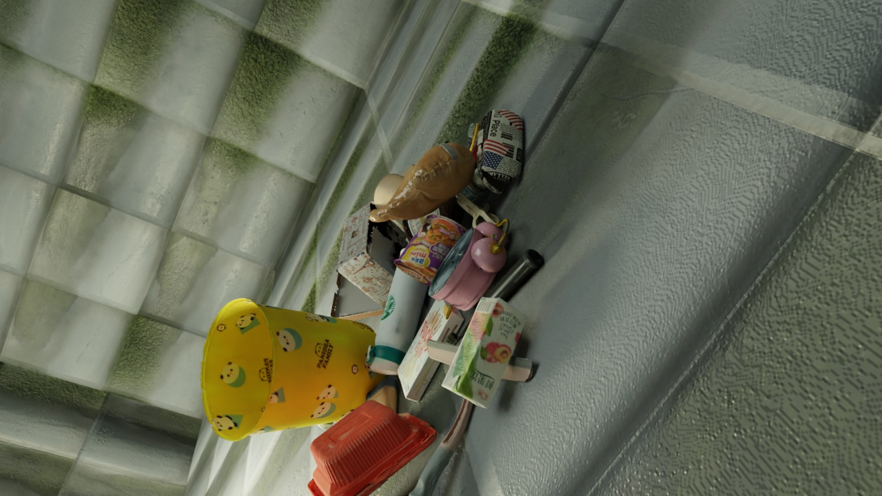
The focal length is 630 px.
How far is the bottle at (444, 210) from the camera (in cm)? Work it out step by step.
Edges: (404, 231), (485, 191)
True size across the view ≈ 15.8 cm
Size in pixels = √((485 − 404)² + (231 − 191)²) = 90 px
Distance = focal length × true size / size in pixels = 630 × 15.8 / 90 = 110.6 cm
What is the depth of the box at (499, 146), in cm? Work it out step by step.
Edges: (504, 109), (496, 193)
True size across the view ≈ 13.5 cm
Size in pixels = √((504 − 496)² + (193 − 109)²) = 84 px
Distance = focal length × true size / size in pixels = 630 × 13.5 / 84 = 101.2 cm
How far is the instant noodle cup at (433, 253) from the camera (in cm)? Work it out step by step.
Edges: (448, 218), (410, 276)
True size across the view ≈ 11.4 cm
Size in pixels = √((448 − 410)² + (276 − 218)²) = 69 px
Distance = focal length × true size / size in pixels = 630 × 11.4 / 69 = 104.1 cm
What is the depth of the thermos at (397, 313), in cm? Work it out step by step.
Edges: (413, 277), (382, 373)
True size across the view ≈ 17.8 cm
Size in pixels = √((413 − 382)² + (373 − 277)²) = 101 px
Distance = focal length × true size / size in pixels = 630 × 17.8 / 101 = 111.0 cm
